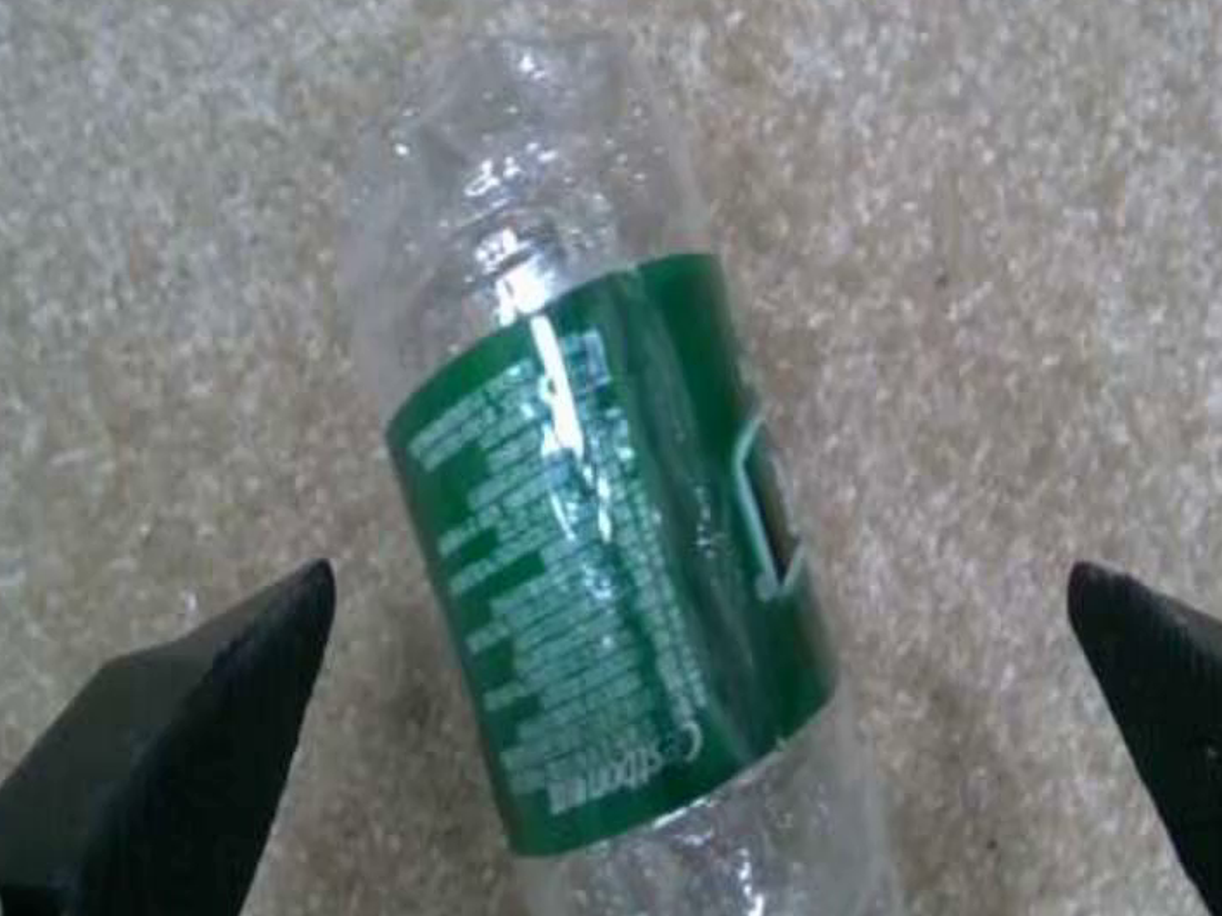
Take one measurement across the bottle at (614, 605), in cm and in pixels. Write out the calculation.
True span: about 5.1 cm
Edge pixels: (456, 653), (801, 549)
Span in the image = sqrt((801 - 456)^2 + (653 - 549)^2) = 360 px
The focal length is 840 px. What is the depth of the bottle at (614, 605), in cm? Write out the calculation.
Distance from the camera = focal length * true span / span in the image = 840 * 5.1 / 360 = 11.9 cm
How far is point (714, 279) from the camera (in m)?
0.124
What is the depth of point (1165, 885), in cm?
19.5
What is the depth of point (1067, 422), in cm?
19.8
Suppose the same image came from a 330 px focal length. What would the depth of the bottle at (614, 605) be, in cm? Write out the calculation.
Distance from the camera = focal length * true span / span in the image = 330 * 5.1 / 360 = 4.7 cm
